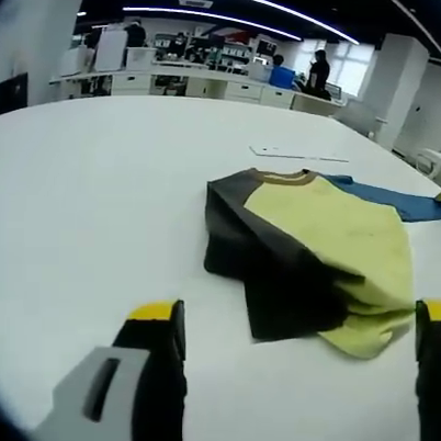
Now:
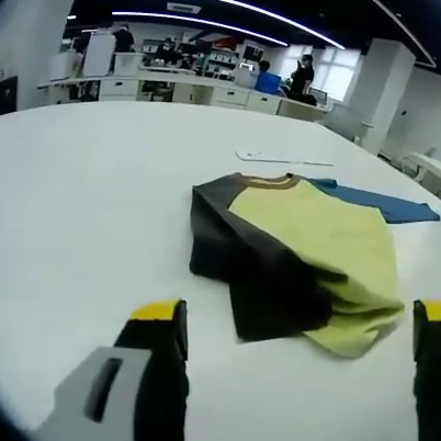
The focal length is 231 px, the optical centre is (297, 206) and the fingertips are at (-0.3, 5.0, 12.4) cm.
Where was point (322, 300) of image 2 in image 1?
[338, 301]
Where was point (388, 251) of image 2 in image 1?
[404, 251]
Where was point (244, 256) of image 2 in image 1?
[260, 254]
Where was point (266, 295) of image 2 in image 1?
[281, 294]
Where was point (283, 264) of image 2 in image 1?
[300, 264]
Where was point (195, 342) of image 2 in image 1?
[208, 342]
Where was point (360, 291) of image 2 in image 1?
[376, 292]
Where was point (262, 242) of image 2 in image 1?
[279, 241]
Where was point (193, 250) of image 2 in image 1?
[208, 248]
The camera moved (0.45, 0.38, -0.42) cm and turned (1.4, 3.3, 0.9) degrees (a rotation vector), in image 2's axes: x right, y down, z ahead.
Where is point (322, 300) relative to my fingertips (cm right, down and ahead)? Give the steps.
Match in image 1: (338, 301)
Lens distortion: small
Without the rotation = (338, 301) rotated by (-1.4, -3.3, -0.9) degrees = (326, 306)
Shift in y = 306 - 300 = 6 px, too small to triangulate
Depth ≈ 21.1 cm
Right of the camera ≈ 2.4 cm
Down from the camera ≈ 9.2 cm
Offset = (right, down, depth) - fingertips = (2.4, 9.2, 21.1) - (-0.3, 5.0, 12.4) = (2.7, 4.2, 8.7) cm
Between the fingers? no
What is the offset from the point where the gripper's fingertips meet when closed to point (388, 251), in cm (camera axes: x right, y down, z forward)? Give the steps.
Match in image 1: (404, 251)
Lens distortion: too large to triangulate
Depth ≈ 32.9 cm
Right of the camera ≈ 13.9 cm
Down from the camera ≈ 6.9 cm
Offset = (right, down, depth) - fingertips = (13.9, 6.9, 32.9) - (-0.3, 5.0, 12.4) = (14.2, 1.9, 20.5) cm
Between the fingers? no
